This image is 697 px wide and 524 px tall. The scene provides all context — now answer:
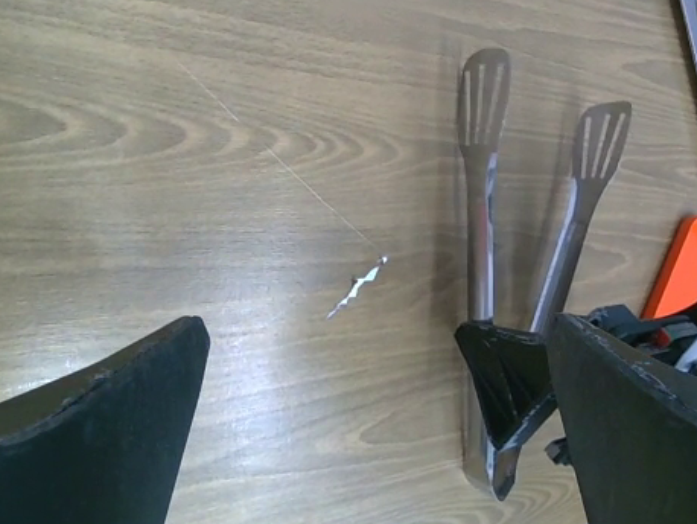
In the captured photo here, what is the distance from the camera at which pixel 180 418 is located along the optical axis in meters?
0.136

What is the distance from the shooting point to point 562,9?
15.66 inches

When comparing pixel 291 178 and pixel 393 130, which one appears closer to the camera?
pixel 291 178

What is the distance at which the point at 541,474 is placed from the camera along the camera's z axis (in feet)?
1.382

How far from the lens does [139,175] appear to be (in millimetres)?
271

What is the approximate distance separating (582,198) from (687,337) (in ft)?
0.587

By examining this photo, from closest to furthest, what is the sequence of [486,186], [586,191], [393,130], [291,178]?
[291,178]
[393,130]
[486,186]
[586,191]

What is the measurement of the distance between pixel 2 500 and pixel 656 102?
50.6 centimetres

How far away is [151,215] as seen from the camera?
275 mm

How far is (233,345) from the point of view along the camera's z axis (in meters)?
0.298

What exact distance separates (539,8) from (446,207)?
0.154 m

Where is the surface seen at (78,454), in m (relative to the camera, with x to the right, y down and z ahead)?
(-0.041, 0.029, 0.092)

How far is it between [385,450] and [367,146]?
17.6 centimetres

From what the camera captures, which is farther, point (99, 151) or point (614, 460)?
point (99, 151)

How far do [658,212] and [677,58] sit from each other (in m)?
0.128

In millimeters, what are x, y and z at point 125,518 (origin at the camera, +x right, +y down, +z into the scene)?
(-40, 46, 108)

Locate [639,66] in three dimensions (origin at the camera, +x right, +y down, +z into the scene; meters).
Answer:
(0.226, -0.152, 0.445)

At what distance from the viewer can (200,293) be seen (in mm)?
288

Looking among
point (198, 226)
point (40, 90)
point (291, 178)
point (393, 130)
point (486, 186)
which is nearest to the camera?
point (40, 90)

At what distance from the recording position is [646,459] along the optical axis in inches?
3.64

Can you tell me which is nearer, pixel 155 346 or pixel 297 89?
pixel 155 346

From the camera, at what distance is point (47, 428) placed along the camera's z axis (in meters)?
0.085

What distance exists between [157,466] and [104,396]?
30mm
